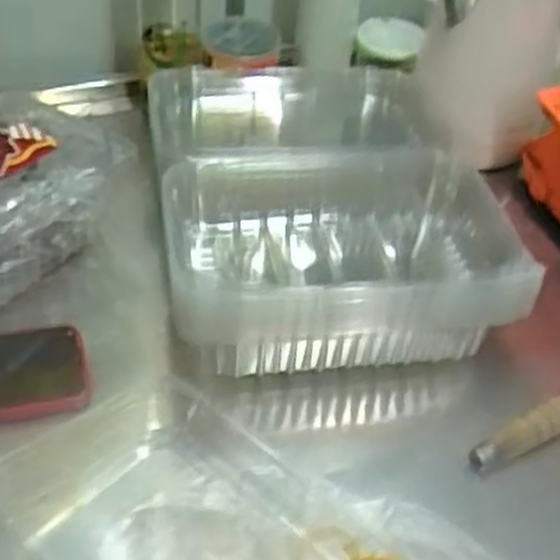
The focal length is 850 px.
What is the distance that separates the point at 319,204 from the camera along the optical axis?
0.756 m

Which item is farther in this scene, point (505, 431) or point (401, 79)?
point (401, 79)

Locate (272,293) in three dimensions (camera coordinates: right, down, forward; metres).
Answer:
(-0.005, 0.010, 0.602)

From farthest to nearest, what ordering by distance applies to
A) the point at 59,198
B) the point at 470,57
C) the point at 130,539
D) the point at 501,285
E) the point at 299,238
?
the point at 470,57 → the point at 299,238 → the point at 59,198 → the point at 501,285 → the point at 130,539

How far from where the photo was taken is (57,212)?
2.185 ft

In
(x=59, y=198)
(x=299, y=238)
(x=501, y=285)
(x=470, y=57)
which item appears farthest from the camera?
(x=470, y=57)

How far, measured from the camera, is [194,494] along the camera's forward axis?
22.70 inches

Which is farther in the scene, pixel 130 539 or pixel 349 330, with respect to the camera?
pixel 349 330

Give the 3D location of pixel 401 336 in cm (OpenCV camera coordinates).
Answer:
(9.3, 4.4, 65.0)

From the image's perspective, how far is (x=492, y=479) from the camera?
625 mm

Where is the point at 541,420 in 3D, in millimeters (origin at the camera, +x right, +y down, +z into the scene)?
(195, 105, 630)

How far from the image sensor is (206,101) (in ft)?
2.860

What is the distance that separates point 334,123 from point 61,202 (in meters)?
0.353

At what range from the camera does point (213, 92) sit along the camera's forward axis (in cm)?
87.8

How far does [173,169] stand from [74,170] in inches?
3.18

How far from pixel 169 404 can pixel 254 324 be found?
8.6 cm

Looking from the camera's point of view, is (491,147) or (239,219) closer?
(239,219)

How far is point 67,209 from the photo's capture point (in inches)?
26.77

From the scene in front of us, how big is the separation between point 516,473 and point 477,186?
0.257 meters

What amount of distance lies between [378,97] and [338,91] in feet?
0.141

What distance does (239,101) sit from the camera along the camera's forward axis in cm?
88.1

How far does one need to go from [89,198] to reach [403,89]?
0.363m

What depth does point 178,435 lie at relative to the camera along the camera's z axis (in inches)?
24.31
